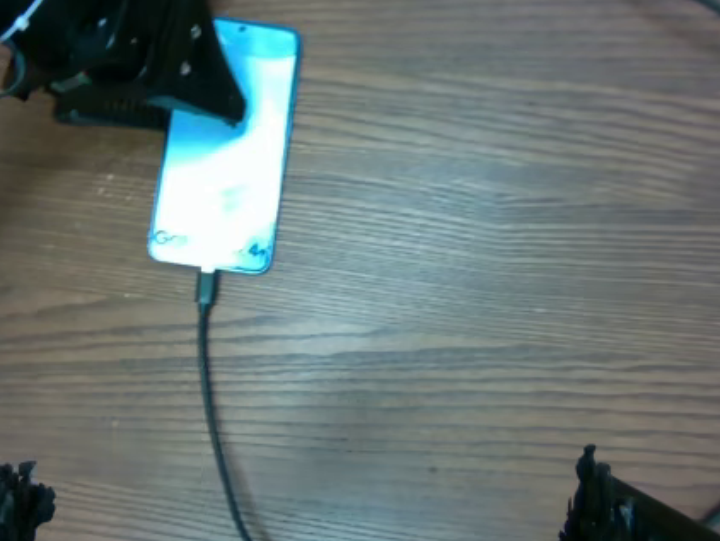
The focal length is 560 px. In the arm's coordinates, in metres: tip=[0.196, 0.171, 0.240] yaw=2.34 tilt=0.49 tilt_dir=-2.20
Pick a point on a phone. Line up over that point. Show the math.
Phone: at (220, 174)
Going straight down, the gripper lands at: (343, 372)
Offset right in the picture ~ -0.077 m
Offset up in the picture ~ 0.123 m
Picture right, in the arm's axes = (cos(yaw), sin(yaw)) = (cos(2.34), sin(2.34)) = (-0.696, 0.718)
Picture up, in the arm's axes = (-sin(yaw), cos(yaw)) = (-0.718, -0.696)
Move = offset right * picture right + offset up * picture up = -0.077 * (-0.696, 0.718) + 0.123 * (-0.718, -0.696) = (-0.035, -0.141) m
Target = tip + move = (0.196, 0.171) + (-0.035, -0.141) = (0.161, 0.030) m
Length of the move = sqrt((-0.035)**2 + (-0.141)**2) = 0.145 m
Lined up already (within 0.02 m)? 0.145 >= 0.02, so no
